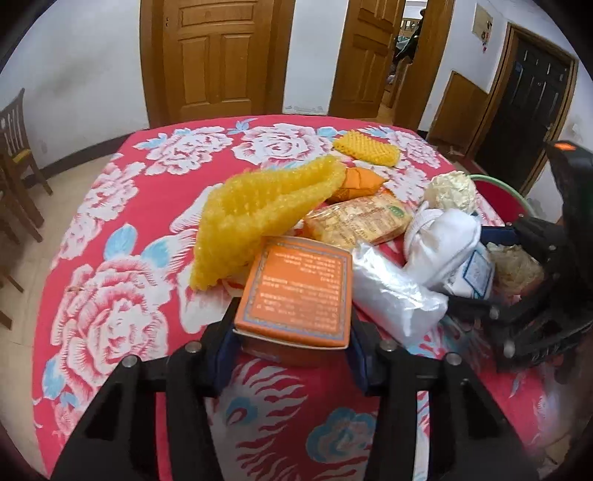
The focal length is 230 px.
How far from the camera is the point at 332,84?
1348 millimetres

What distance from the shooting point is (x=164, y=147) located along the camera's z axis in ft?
0.810

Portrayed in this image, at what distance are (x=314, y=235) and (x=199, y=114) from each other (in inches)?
71.39

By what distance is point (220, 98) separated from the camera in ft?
4.619

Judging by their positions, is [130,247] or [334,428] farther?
[130,247]

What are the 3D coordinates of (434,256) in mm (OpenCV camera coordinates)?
(82, 7, 114)

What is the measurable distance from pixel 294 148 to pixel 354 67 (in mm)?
1967

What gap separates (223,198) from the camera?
0.263ft

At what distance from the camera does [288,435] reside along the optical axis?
0.084m

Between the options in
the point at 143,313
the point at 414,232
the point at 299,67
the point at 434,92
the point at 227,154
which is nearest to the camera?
the point at 143,313

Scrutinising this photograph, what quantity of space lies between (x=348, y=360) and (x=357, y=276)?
4.7cm

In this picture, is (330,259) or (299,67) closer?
(330,259)

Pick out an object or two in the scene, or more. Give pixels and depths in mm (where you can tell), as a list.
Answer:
- red floral cloth (122, 207): 170 mm
- clear plastic bag (393, 292)
- yellow foam net (259, 211)
- orange box (296, 292): 90 mm

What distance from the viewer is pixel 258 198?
0.086 metres

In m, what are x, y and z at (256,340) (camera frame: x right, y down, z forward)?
(-0.014, 0.037, 0.083)

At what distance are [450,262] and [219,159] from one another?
9.30 inches

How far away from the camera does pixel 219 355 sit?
2.89 inches

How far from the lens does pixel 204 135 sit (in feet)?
0.891
